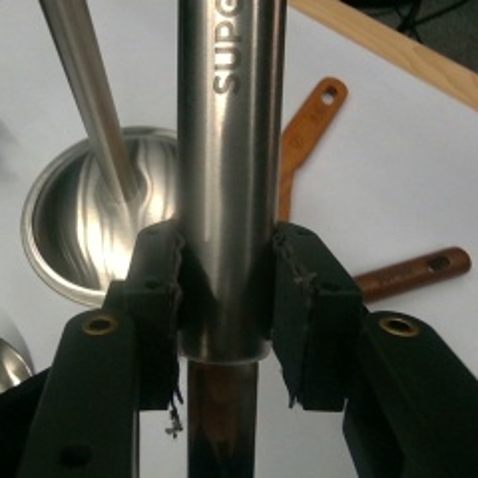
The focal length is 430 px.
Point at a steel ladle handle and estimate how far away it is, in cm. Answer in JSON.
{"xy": [62, 22], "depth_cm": 17.2}
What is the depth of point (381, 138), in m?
0.31
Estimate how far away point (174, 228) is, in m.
0.10
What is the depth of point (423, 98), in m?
0.33
